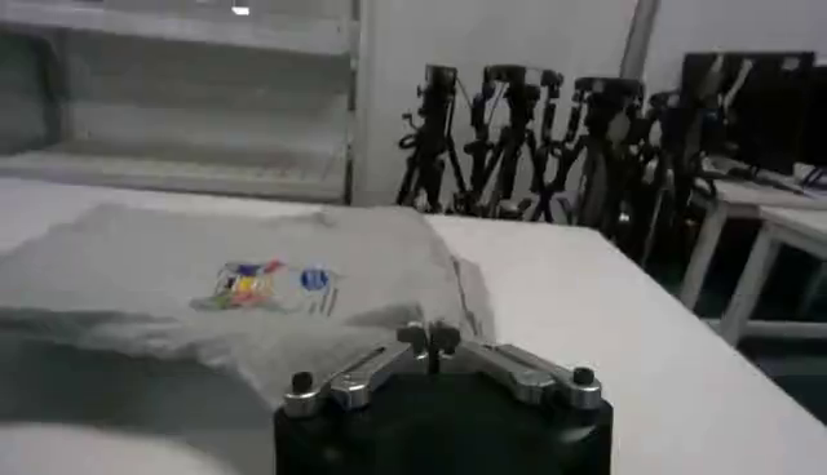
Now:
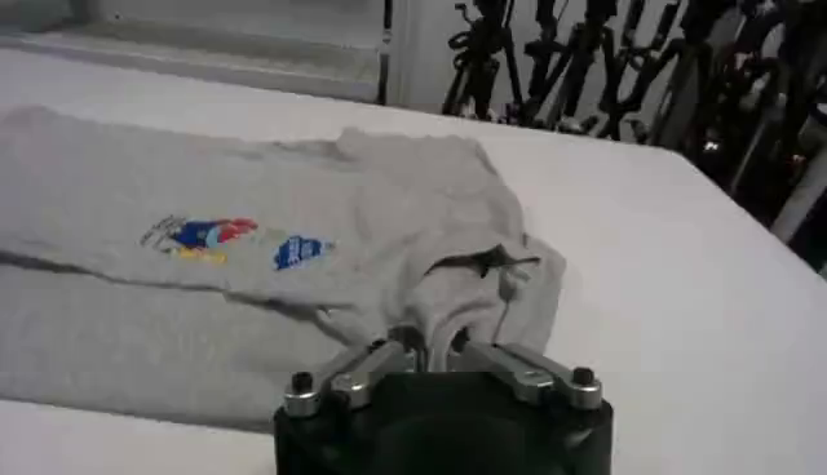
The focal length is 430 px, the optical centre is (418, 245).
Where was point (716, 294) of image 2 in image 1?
[629, 336]
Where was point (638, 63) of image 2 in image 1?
[558, 153]
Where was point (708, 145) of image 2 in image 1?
[622, 216]
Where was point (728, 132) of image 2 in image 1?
[634, 205]
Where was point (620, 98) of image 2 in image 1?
[547, 182]
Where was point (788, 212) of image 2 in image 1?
[693, 267]
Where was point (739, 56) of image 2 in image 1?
[631, 147]
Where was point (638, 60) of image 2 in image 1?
[557, 150]
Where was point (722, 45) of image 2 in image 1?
[618, 140]
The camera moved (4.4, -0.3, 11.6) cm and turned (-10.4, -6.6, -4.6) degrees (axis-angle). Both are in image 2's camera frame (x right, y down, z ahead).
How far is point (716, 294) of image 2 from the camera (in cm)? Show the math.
Match in image 1: (629, 336)
Lens distortion: small
Without the rotation = (629, 336) rotated by (10.4, 6.6, 4.6) degrees = (682, 279)
Disparity in x = 682 − 716 = -34 px
Pixels from centre = 682 − 418 = 264 px
Depth = (focal length × move right − pixels from centre × move ahead) ÷ disparity = (430 × 4.4 − 264 × 11.6) ÷ (-34) = (1892 − 3062.4) ÷ (-34) = -1170.4 ÷ (-34) = 34.4 cm
